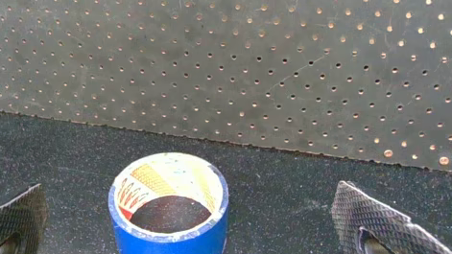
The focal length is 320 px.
(1) The blue tape is where the pegboard near (305, 43) has to end up. Which way does it move, left or right?
[a] right [b] left
Solution: [b] left
(2) which way should the gripper go, right or left, to line up with the tape roll?
[a] right [b] left
Solution: [b] left
(3) Measured from the camera, is the blue tape farther or closer than the pegboard near (305, 43)?
[a] farther [b] closer
Solution: [b] closer
(4) To head to the tape roll, should the pegboard near (305, 43) move down or up in the image?
[a] down [b] up
Solution: [a] down
(5) Which vertical direction in the frame moves the gripper away from the blue tape?
[a] up [b] down
Solution: [a] up
